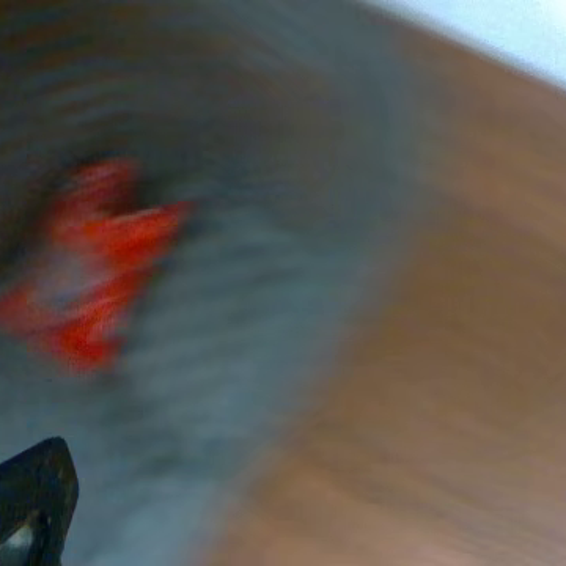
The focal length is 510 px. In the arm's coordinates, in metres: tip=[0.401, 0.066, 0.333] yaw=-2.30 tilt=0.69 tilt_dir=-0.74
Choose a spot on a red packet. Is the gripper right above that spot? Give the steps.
Red packet: at (65, 307)
Where the gripper would land: (325, 416)
Offset right in the image ≈ -0.224 m
Offset up in the image ≈ 0.089 m
Image right, in the arm's axes = (cos(yaw), sin(yaw)) = (cos(-2.30), sin(-2.30)) = (-0.666, -0.746)
Image up, in the arm's axes = (-sin(yaw), cos(yaw)) = (0.746, -0.666)
Move = offset right * image right + offset up * image up = -0.224 * (-0.666, -0.746) + 0.089 * (0.746, -0.666) = (0.216, 0.108) m
Goal = tip + move = (0.401, 0.066) + (0.216, 0.108) = (0.617, 0.174) m
Length of the move = sqrt(0.216^2 + 0.108^2) = 0.241 m
Lined up (within 0.02 m)? 0.241 >= 0.02, so no
